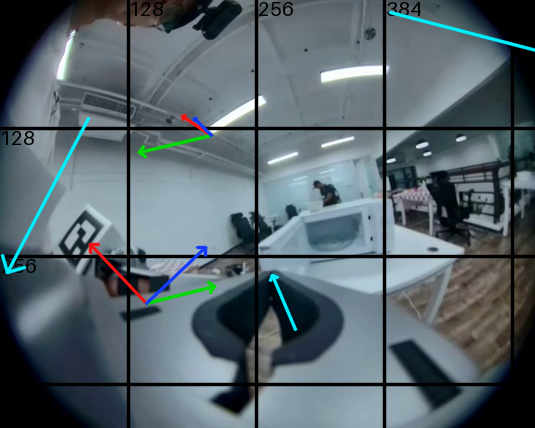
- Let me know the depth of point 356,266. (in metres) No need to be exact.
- ~0.5 meters.
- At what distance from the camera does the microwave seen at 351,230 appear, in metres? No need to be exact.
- ~0.7 meters.
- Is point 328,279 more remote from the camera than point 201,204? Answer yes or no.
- No.
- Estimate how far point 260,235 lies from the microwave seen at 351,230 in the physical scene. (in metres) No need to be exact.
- ~2.9 meters.
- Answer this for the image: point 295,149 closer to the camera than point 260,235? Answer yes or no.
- No.
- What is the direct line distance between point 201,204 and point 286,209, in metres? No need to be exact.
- ~3.5 meters.
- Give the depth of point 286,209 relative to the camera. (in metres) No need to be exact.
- ~5.4 meters.
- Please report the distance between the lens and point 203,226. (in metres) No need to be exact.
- ~3.0 meters.
